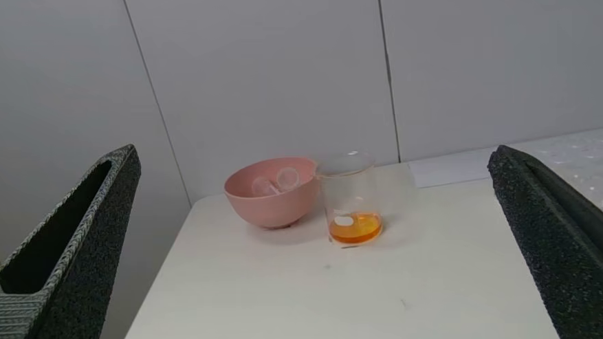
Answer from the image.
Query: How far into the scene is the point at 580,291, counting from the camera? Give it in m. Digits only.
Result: 0.085
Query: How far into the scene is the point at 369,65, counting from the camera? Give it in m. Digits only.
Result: 0.741
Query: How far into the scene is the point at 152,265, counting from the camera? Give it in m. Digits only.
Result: 0.903
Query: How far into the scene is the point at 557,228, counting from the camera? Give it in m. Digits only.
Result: 0.092
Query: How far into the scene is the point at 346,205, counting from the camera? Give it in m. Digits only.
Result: 0.584
